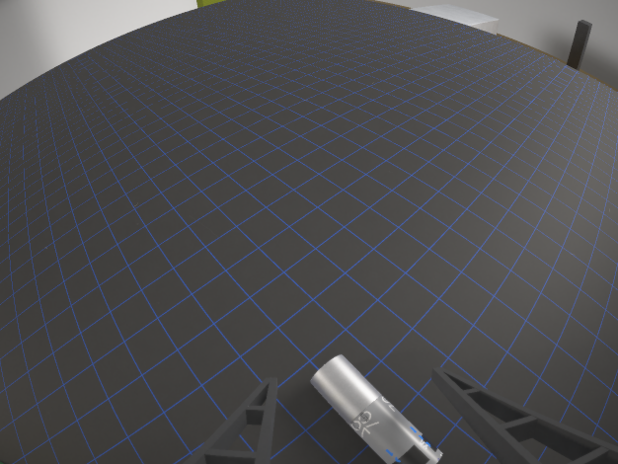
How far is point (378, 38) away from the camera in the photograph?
0.510 metres

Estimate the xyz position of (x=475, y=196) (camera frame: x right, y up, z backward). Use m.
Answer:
(0.132, 0.028, -0.244)

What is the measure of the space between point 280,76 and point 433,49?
274 mm

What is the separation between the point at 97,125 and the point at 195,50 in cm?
25.8

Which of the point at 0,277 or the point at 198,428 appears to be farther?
the point at 0,277

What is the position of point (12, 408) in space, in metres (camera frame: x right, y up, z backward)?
(-0.197, -0.118, -0.139)

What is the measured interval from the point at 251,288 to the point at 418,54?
45.2 cm

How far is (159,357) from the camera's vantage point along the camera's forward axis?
0.171 metres

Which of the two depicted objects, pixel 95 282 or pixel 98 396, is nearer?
pixel 98 396

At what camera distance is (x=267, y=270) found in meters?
0.209

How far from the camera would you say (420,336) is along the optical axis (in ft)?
0.571

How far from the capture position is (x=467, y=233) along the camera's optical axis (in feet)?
0.722

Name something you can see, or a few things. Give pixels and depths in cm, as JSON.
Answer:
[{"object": "battery", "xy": [376, 420], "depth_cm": 12.8}]

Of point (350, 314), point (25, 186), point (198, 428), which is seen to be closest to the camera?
point (198, 428)

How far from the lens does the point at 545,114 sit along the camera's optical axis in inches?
13.34

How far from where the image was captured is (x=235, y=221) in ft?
0.780

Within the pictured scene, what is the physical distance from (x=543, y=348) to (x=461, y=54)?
490mm

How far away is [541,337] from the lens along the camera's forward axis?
164mm
